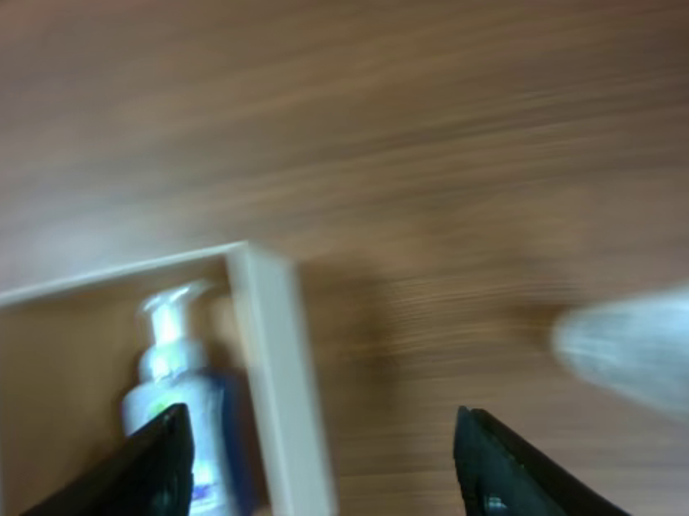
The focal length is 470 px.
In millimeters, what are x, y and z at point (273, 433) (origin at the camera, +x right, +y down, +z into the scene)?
(-38, 94, 249)

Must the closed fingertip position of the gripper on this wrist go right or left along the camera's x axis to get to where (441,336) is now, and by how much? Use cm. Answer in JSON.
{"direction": "right", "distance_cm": 7.2}

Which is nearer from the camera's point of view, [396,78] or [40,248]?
[396,78]

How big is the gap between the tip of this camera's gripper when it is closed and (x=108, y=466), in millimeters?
43

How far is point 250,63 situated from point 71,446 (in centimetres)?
32.8

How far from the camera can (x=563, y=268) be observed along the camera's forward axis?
1.082 ft

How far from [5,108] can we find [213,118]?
0.690 ft

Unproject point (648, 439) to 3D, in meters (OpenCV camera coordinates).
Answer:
(0.200, 0.120, 0.309)

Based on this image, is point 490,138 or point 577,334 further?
point 490,138

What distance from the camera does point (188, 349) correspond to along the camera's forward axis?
0.336m

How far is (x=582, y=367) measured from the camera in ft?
1.051

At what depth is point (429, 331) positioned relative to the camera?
33.9cm

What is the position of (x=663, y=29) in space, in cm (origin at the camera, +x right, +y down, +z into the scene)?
(23.2, -16.7, 33.9)

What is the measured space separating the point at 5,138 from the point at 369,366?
39.0cm

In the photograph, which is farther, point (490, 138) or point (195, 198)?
point (195, 198)

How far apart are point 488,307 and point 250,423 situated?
0.196m

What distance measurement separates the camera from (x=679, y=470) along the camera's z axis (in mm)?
304

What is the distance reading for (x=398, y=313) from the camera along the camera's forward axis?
1.130 ft

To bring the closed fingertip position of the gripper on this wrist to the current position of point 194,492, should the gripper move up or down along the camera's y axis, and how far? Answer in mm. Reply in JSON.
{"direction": "down", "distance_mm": 121}

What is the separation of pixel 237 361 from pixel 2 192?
274 millimetres

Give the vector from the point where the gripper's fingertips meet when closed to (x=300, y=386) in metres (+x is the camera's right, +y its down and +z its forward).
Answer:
(-0.028, 0.055, 0.228)

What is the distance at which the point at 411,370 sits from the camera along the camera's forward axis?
0.338 meters

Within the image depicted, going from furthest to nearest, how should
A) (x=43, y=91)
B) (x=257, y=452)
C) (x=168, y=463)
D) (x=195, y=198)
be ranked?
(x=43, y=91), (x=195, y=198), (x=257, y=452), (x=168, y=463)

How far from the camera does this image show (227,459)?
0.319 metres

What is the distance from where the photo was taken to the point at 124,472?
0.209 feet

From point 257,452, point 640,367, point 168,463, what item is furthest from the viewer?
point 257,452

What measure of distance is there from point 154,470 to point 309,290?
284 millimetres
